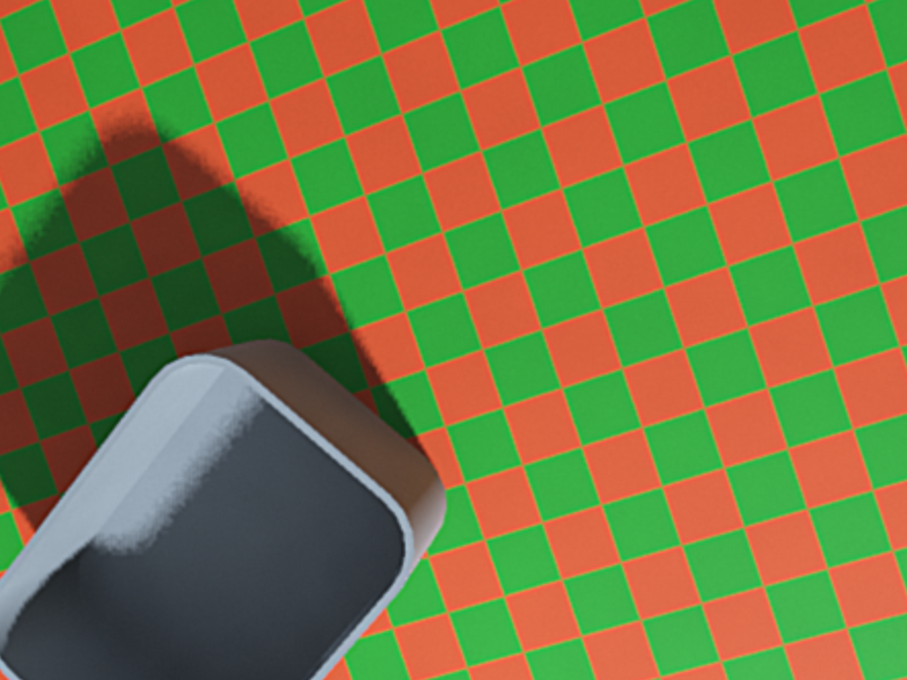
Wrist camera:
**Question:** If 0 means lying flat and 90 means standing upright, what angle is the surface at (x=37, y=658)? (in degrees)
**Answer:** 90 deg.

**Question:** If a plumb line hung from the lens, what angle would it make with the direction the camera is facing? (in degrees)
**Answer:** 9 deg.

